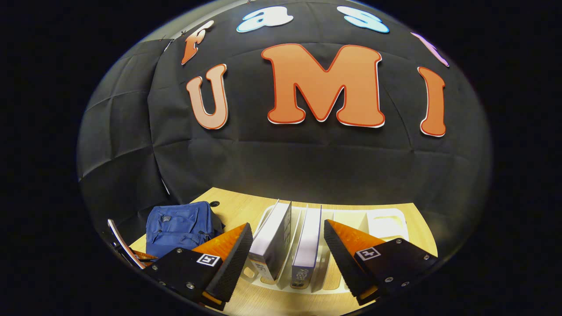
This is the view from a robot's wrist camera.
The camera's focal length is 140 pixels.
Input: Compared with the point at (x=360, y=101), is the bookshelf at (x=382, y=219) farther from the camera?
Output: No
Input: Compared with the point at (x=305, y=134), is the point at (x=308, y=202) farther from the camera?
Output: Yes
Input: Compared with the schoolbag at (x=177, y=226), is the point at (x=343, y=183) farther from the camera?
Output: Yes
